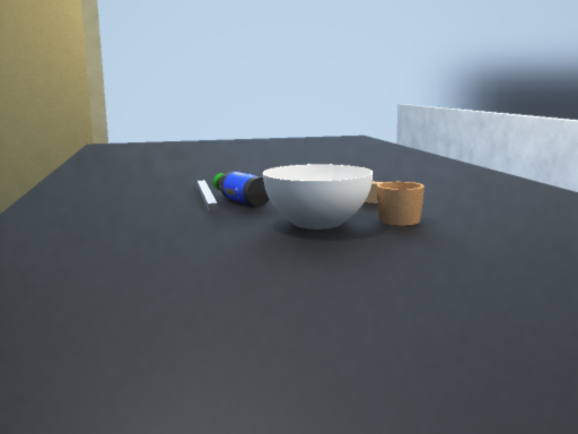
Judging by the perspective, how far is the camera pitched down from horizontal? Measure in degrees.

around 13°

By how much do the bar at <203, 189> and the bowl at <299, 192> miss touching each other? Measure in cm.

around 11.5 cm

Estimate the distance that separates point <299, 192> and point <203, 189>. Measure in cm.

around 33.4 cm

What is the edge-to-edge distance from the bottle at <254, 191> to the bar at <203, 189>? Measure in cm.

around 0.9 cm

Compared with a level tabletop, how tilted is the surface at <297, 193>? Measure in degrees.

around 78°

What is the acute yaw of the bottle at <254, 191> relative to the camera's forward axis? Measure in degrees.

around 36°

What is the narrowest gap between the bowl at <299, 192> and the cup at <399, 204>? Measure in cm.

around 1.2 cm

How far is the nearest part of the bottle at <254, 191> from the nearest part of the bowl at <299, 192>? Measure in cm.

around 7.8 cm

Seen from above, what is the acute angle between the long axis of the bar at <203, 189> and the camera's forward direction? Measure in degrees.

around 12°

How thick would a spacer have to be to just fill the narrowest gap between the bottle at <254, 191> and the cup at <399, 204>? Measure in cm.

around 19.2 cm

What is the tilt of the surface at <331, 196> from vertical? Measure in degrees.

around 14°

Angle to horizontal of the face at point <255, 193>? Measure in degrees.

around 90°

